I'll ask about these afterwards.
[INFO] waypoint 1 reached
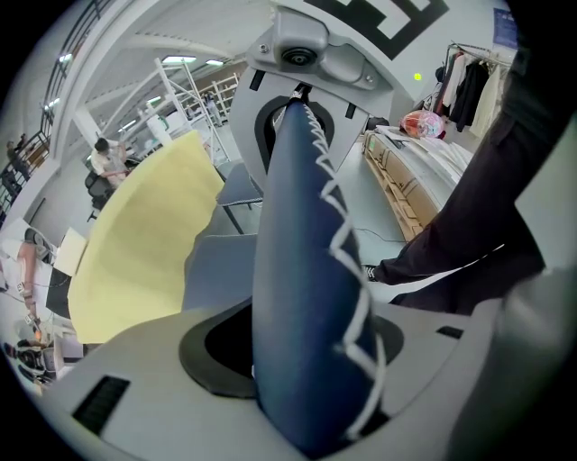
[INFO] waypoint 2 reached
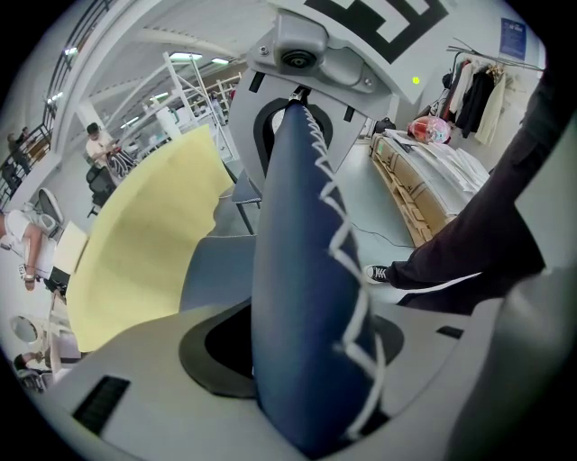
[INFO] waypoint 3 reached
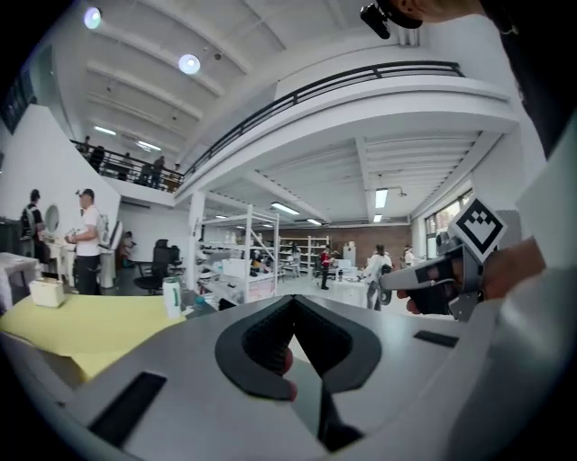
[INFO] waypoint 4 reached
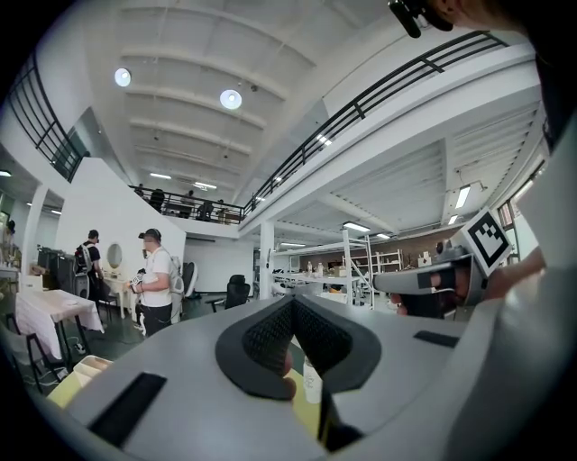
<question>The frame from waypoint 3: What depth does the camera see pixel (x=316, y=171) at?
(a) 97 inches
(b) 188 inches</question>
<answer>a</answer>
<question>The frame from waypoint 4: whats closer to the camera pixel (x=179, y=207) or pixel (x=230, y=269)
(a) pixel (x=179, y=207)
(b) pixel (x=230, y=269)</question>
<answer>a</answer>
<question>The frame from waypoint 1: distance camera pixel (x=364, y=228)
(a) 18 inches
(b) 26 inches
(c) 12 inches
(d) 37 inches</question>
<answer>d</answer>
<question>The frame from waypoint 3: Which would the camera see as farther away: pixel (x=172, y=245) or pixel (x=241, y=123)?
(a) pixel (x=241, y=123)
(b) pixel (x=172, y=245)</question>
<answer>b</answer>
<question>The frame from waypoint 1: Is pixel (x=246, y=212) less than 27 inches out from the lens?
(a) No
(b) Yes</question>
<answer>a</answer>
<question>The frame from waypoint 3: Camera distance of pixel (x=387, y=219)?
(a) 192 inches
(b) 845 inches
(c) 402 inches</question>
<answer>a</answer>
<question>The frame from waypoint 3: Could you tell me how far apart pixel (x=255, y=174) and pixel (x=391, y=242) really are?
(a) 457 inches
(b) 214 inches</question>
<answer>b</answer>
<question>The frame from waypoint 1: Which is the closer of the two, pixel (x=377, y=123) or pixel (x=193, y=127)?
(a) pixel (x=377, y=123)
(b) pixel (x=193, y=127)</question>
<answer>a</answer>
